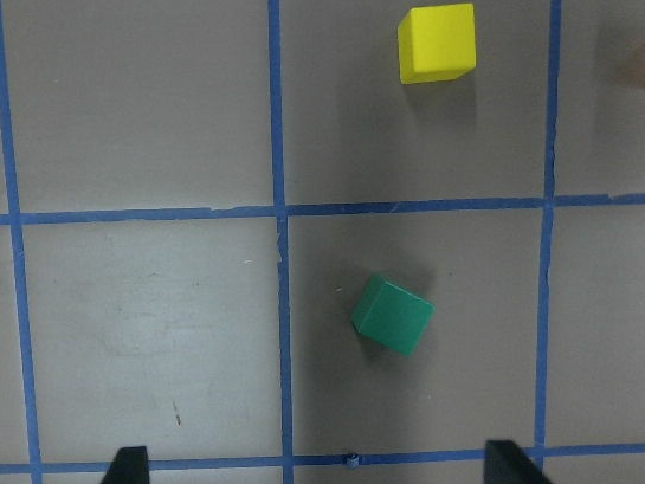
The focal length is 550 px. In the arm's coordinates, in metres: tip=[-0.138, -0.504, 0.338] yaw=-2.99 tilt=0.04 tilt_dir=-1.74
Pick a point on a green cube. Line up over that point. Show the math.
Green cube: pixel (393, 316)
Going straight down, the gripper lands at: (282, 292)
Gap right in the picture ≈ 0.091 m
Gap up in the picture ≈ -0.016 m
Picture right, in the arm's axes = (cos(yaw), sin(yaw)) = (cos(-2.99), sin(-2.99)) = (-0.989, -0.151)
Picture up, in the arm's axes = (-sin(yaw), cos(yaw)) = (0.151, -0.989)
Move = gap right × picture right + gap up × picture up = 0.091 × (-0.989, -0.151) + (-0.016) × (0.151, -0.989) = (-0.092, 0.002) m
New position = tip + move = (-0.138, -0.504) + (-0.092, 0.002) = (-0.230, -0.502) m
Distance to move = √((-0.092)² + 0.002²) = 0.092 m
Already lined up (within 0.02 m)? 0.092 ≥ 0.02, so no
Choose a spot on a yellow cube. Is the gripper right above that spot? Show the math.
Yellow cube: pixel (436, 34)
Going straight down, the gripper lands at: (282, 292)
Gap right in the picture ≈ 0.125 m
Gap up in the picture ≈ 0.208 m
Picture right, in the arm's axes = (cos(yaw), sin(yaw)) = (cos(-2.99), sin(-2.99)) = (-0.989, -0.151)
Picture up, in the arm's axes = (-sin(yaw), cos(yaw)) = (0.151, -0.989)
Move = gap right × picture right + gap up × picture up = 0.125 × (-0.989, -0.151) + 0.208 × (0.151, -0.989) = (-0.092, -0.225) m
New position = tip + move = (-0.138, -0.504) + (-0.092, -0.225) = (-0.230, -0.729) m
Distance to move = √((-0.092)² + (-0.225)²) = 0.243 m
Lined up (within 0.02 m)? 0.243 ≥ 0.02, so no
